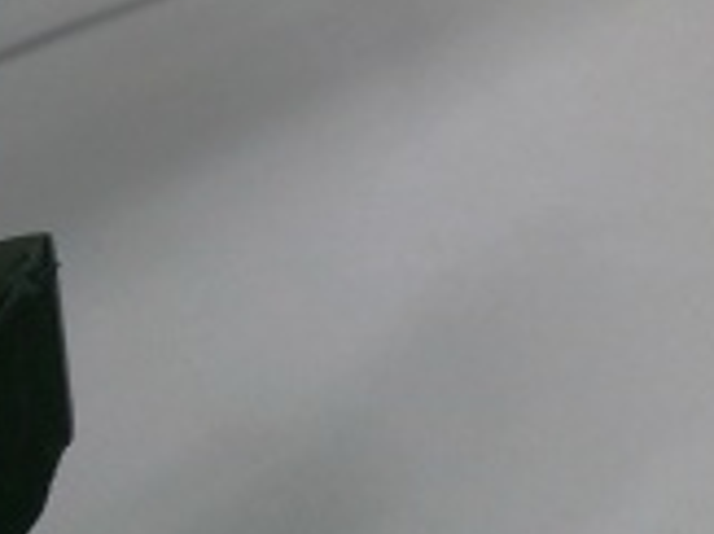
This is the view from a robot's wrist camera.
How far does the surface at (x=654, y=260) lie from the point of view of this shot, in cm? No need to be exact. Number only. 18
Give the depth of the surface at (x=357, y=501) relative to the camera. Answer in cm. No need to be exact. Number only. 15
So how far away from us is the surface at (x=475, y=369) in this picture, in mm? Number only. 167
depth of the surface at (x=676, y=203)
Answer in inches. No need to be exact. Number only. 8
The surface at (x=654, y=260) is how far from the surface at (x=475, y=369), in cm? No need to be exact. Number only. 4
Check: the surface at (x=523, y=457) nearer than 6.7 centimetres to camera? no
